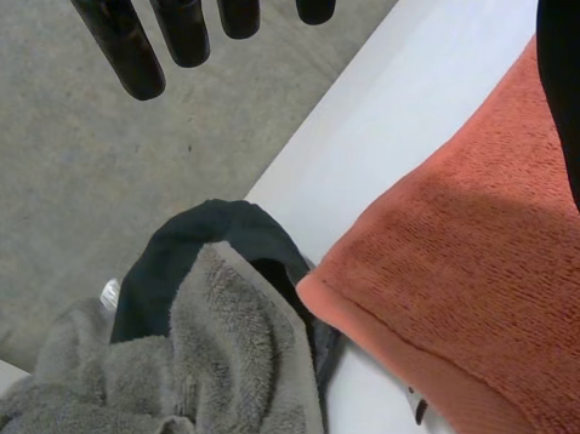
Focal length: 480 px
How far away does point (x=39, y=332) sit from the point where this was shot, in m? 0.65 m from the camera.
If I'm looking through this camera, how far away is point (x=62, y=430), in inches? That's 11 in.
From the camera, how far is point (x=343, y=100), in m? 0.57 m from the camera.
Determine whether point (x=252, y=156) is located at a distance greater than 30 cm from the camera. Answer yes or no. Yes.
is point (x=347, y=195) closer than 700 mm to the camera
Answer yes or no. Yes.
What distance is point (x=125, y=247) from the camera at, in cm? About 65 cm.
